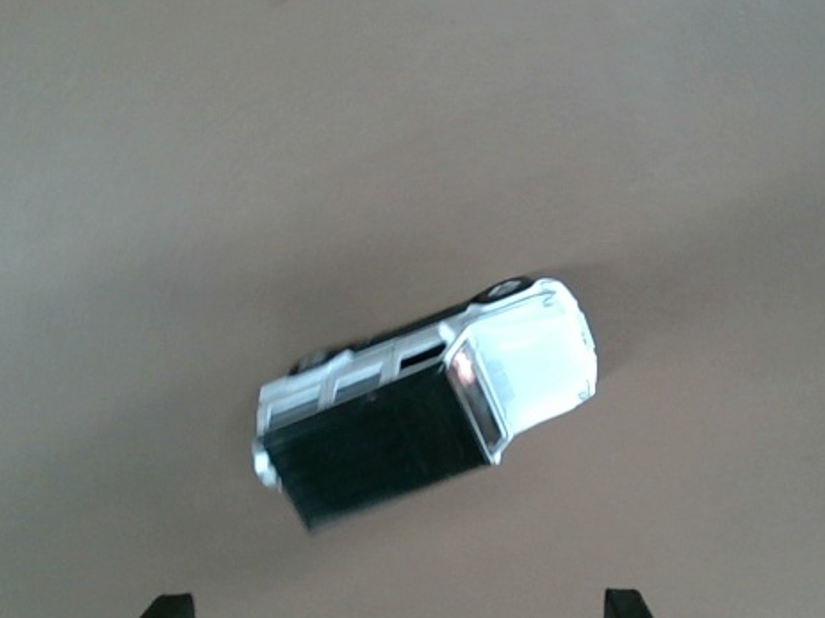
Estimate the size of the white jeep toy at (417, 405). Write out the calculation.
Real size ≈ 13.3 cm
Endpoints: (254, 471), (592, 335)
Size in the image = √((592 − 254)² + (471 − 335)²) = 364 px
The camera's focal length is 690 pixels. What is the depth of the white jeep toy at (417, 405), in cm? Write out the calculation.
Distance = focal length × real size / size in the image = 690 × 13.3 / 364 = 25.2 cm
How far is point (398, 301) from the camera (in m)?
0.27
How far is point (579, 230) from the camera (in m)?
0.27
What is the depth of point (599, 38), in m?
0.24
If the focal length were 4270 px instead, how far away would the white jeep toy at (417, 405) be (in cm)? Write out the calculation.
Distance = focal length × real size / size in the image = 4270 × 13.3 / 364 = 156.0 cm
